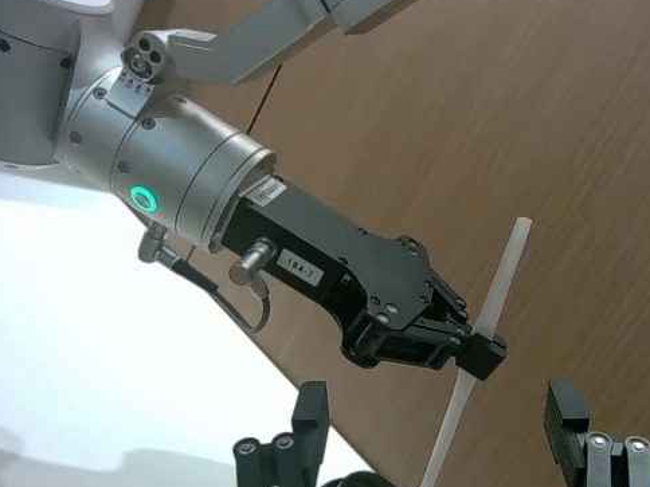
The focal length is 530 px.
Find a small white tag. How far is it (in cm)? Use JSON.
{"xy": [296, 264], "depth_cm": 23.6}
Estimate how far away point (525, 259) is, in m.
0.49
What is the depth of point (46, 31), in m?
0.21
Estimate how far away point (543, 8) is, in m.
0.48
